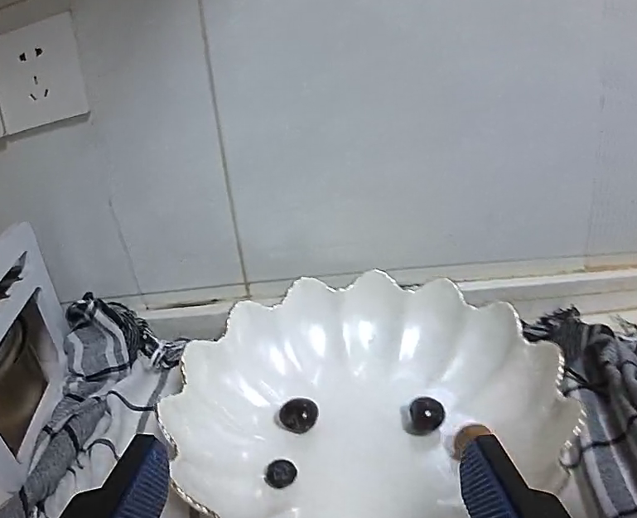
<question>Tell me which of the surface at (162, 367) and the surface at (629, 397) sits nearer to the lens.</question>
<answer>the surface at (629, 397)</answer>
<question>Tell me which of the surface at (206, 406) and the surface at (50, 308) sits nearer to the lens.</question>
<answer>the surface at (206, 406)</answer>
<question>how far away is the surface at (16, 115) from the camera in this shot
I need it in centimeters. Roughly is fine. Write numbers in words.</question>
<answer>thirty-eight centimetres</answer>
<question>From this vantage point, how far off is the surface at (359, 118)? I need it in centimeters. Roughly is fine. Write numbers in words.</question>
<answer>forty-one centimetres</answer>
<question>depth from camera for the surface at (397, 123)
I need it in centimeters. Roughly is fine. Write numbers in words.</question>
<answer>forty-one centimetres</answer>
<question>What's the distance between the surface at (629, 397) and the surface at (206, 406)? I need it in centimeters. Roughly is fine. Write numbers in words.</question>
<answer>thirty-two centimetres</answer>
